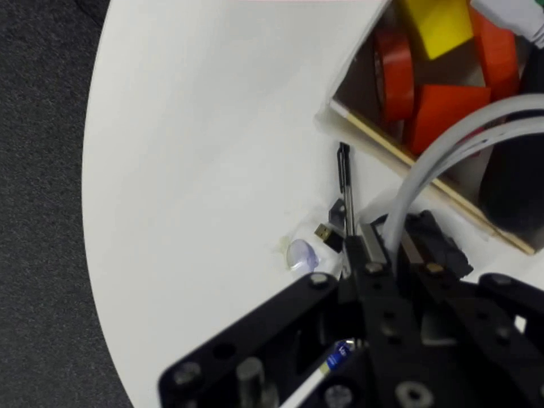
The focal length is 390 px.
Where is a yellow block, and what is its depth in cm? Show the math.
Pixel: (438, 17)
Opposite edges: (410, 30), (469, 22)
Size in the image = sqrt((469 - 410)^2 + (30 - 22)^2) = 60 px
Actual size ≈ 3.8 cm
Distance from the camera = focal length * actual size / size in the image = 390 * 3.8 / 60 = 24.7 cm
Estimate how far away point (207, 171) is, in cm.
36.2
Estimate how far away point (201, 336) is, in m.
0.428
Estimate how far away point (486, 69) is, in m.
0.266
